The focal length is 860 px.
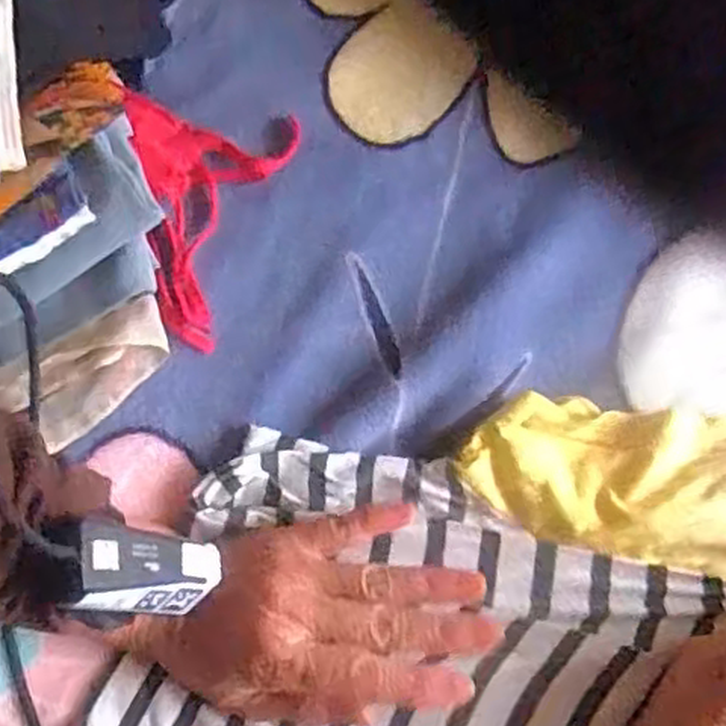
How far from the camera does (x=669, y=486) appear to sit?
1.294 feet

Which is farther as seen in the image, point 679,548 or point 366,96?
point 366,96

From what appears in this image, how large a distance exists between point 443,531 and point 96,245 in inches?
8.06

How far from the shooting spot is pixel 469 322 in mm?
413

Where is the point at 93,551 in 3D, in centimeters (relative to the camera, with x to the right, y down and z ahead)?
(-10.1, 7.0, 31.5)

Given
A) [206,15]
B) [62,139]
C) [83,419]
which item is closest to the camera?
[62,139]

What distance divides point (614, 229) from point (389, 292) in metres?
0.114

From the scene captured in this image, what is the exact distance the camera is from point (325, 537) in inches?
15.38

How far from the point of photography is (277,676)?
1.165 feet

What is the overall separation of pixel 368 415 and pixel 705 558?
16.9 cm

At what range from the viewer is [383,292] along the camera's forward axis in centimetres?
41.6

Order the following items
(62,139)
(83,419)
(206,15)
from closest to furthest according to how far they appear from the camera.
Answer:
(62,139), (83,419), (206,15)

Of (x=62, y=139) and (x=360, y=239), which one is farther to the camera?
(x=360, y=239)

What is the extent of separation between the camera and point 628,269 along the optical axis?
0.423m

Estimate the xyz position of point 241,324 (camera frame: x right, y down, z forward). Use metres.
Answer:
(-0.059, -0.018, 0.418)

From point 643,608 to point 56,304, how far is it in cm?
30.2

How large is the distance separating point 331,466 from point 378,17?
0.233 meters

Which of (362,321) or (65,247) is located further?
(362,321)

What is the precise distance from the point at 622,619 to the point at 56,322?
29.1 centimetres

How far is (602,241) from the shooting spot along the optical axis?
424 mm

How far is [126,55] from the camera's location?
1.385 feet

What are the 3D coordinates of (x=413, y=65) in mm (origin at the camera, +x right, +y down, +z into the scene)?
(25, -149, 444)

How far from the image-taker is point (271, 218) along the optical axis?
42.1 cm
